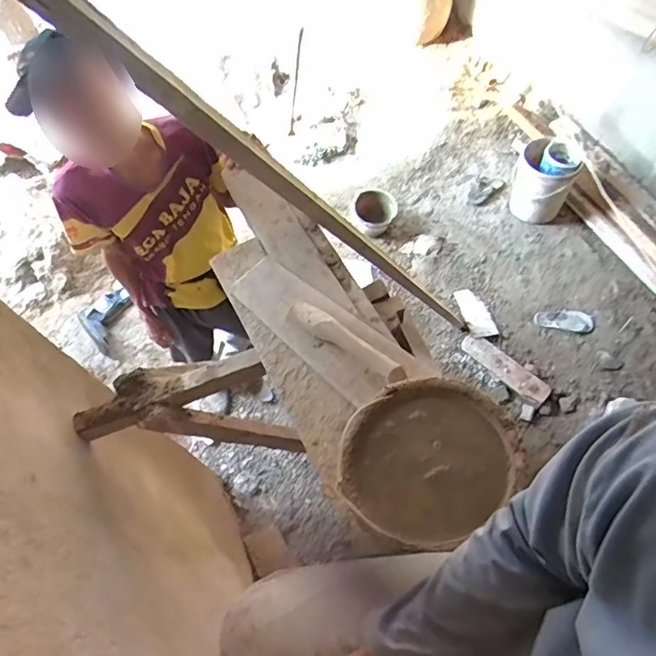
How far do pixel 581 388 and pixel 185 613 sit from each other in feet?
7.21

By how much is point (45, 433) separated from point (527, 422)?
2315 mm

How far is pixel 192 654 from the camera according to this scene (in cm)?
112.3

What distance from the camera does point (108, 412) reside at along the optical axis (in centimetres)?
103.3

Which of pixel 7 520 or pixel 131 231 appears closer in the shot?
pixel 7 520

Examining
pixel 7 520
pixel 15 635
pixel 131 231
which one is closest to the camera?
pixel 15 635

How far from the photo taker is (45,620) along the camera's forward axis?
0.67 m

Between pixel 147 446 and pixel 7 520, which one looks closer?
pixel 7 520

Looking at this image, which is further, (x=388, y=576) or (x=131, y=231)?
(x=131, y=231)

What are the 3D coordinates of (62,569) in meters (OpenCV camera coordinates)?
(-0.394, 0.359, 0.762)

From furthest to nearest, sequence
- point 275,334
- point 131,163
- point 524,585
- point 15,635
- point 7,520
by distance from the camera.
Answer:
point 131,163 → point 275,334 → point 7,520 → point 15,635 → point 524,585

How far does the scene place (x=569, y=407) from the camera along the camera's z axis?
102.47 inches

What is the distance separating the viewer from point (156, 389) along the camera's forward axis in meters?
1.07

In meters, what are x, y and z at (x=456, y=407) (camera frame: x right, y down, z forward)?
(0.191, 0.119, 0.765)

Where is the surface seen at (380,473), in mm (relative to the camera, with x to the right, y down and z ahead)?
(75, 207, 732)

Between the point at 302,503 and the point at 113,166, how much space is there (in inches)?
68.52

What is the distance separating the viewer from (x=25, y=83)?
1.03 m

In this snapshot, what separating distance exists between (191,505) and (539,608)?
1.48 metres

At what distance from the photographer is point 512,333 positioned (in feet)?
9.17

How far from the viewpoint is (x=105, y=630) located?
0.81 meters

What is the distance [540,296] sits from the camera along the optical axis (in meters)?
2.73

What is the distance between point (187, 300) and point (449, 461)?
1274 mm

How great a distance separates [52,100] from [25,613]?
0.97 m
